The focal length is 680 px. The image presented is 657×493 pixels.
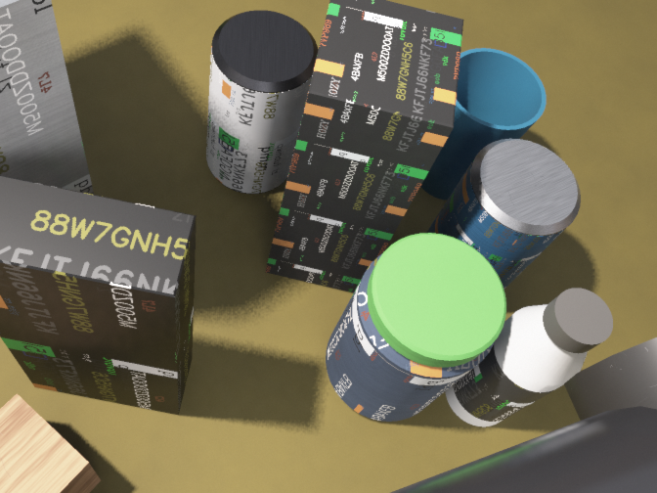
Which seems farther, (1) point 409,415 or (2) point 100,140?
(2) point 100,140

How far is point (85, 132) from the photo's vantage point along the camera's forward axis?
0.504 m

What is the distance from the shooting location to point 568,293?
13.79 inches

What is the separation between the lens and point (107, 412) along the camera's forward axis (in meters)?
0.414

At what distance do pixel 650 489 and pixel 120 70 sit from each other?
471mm

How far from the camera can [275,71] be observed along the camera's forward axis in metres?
0.405

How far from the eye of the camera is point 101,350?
33.0 cm

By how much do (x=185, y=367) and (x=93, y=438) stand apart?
2.98 inches

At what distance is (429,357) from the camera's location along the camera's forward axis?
0.341m

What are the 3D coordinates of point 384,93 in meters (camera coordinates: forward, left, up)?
(0.318, -0.026, 0.071)

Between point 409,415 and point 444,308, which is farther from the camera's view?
point 409,415

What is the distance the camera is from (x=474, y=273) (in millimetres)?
366

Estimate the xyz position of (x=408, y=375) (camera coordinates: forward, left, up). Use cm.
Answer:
(35.9, -4.1, -6.7)

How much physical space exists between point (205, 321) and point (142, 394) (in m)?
0.077

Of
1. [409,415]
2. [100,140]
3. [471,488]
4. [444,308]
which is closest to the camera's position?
[471,488]

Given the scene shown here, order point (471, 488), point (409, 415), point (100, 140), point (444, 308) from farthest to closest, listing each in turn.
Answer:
point (100, 140), point (409, 415), point (444, 308), point (471, 488)

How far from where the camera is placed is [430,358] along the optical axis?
34.2 centimetres

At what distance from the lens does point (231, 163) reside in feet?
1.549

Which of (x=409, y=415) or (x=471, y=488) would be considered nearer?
(x=471, y=488)

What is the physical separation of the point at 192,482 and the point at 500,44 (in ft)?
1.498

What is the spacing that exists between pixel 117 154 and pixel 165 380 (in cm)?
21.1

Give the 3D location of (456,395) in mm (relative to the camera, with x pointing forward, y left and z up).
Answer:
(446, -82, -96)

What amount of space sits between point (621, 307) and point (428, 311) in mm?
237
